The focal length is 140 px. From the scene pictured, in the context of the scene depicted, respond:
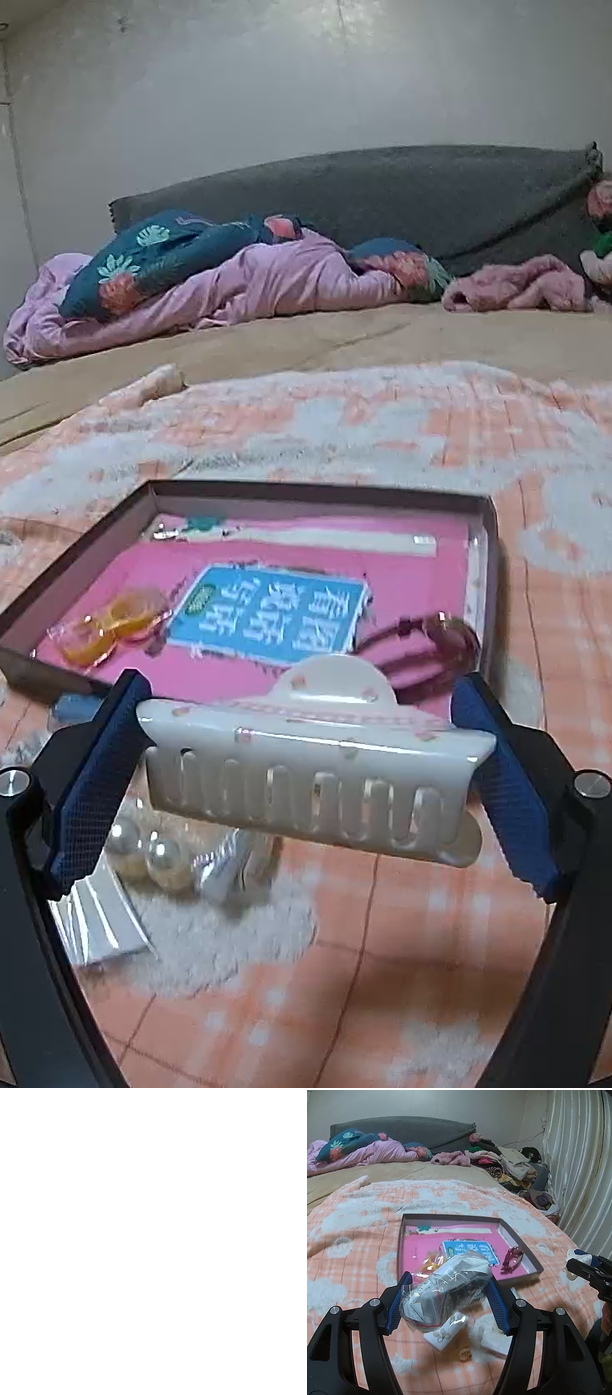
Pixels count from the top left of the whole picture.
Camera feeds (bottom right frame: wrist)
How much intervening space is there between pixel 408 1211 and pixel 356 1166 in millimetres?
1094

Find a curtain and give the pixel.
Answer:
(588,1172)

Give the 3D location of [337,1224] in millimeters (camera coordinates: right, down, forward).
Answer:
(-354, -50, 307)

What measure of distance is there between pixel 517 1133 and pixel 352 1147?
8.001 feet

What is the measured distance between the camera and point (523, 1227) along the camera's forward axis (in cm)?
51.4

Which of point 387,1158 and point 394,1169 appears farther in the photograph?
point 387,1158

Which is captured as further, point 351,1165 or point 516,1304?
point 351,1165

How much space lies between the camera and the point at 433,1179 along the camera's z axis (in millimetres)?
803

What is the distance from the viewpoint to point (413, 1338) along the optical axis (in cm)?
16.8

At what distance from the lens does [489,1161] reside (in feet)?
4.871

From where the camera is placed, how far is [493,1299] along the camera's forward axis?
0.091 meters

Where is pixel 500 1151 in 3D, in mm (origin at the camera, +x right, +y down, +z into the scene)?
(597, -1256, 1662)

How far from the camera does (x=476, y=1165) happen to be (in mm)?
1618

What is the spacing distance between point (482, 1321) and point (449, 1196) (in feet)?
1.685

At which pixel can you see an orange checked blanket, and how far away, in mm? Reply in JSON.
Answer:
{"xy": [330, 1254], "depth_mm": 228}

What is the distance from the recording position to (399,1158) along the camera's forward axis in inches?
44.72

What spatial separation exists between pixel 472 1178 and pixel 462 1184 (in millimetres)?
300

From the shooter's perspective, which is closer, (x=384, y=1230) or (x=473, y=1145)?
(x=384, y=1230)

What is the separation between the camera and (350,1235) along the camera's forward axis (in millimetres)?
271
